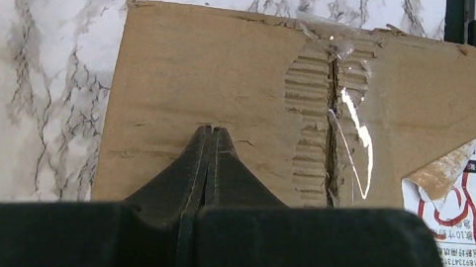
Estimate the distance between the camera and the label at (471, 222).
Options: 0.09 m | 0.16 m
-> 0.16 m
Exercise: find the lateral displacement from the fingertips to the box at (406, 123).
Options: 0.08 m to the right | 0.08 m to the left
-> 0.08 m to the right
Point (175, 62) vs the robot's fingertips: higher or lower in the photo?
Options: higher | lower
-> higher
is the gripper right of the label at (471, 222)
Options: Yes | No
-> No
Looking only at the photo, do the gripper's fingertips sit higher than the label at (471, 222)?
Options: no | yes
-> yes
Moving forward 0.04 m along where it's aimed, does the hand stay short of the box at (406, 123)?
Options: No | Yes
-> No
